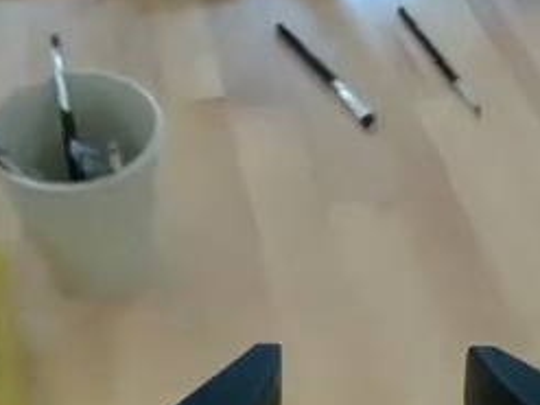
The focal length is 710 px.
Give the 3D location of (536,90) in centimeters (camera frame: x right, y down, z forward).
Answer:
(21.5, -8.9, 56.4)

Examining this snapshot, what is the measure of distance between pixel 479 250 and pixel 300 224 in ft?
0.382

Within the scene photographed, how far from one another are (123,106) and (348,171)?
176 millimetres

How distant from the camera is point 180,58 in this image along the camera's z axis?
0.560 meters

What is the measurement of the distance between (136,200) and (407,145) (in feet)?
0.764

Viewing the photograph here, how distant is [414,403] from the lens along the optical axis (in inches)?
14.70

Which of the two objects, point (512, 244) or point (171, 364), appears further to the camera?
point (512, 244)

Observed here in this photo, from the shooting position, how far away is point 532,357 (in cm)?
39.7

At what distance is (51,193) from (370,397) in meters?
0.194

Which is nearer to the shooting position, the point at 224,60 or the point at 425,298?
the point at 425,298

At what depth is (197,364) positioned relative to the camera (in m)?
0.382

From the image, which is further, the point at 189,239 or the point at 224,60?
the point at 224,60

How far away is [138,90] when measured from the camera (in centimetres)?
36.3

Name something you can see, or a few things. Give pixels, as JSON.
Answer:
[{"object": "pale cup", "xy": [73, 169]}]

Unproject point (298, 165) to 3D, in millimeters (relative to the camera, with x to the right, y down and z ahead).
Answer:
(20, -25, 490)

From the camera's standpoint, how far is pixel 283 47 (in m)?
0.578

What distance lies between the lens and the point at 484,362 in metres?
0.096

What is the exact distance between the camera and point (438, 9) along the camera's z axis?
24.88 inches
